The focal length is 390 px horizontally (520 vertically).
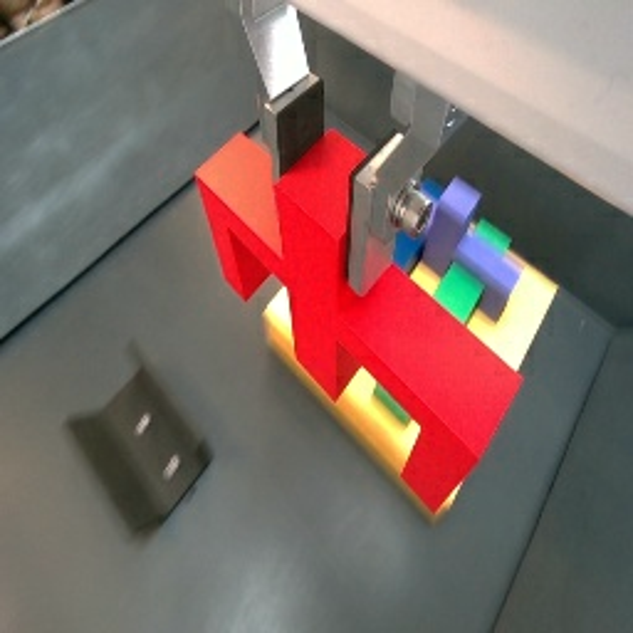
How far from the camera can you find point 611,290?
0.446 meters

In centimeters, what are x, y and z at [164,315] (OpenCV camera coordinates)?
(-17.7, -0.1, 47.1)

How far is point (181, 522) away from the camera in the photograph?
37.5 centimetres

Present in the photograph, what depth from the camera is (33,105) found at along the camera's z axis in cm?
46.1

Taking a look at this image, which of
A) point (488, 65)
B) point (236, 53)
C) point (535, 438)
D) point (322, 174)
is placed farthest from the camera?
point (236, 53)

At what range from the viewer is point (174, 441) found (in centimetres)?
40.0

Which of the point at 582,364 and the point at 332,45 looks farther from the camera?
the point at 332,45

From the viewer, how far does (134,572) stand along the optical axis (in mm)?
357

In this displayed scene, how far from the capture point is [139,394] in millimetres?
421

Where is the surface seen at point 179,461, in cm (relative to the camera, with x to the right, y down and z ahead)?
(-13.2, 11.0, 39.0)

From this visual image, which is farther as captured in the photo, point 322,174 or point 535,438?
point 535,438

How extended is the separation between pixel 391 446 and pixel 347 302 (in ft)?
0.780

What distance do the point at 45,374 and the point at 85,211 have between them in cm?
16.2

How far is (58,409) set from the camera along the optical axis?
421 millimetres

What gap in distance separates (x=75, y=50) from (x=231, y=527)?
475 millimetres

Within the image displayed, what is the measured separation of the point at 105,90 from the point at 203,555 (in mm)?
450

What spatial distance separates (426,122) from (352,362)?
11.8 cm

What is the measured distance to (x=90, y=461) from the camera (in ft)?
1.185

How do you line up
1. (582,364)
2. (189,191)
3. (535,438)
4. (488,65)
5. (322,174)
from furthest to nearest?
(189,191) > (582,364) > (535,438) > (322,174) > (488,65)

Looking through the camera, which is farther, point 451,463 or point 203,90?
point 203,90

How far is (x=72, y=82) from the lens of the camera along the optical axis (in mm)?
483

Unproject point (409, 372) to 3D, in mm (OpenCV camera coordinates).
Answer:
(37, 16, 144)
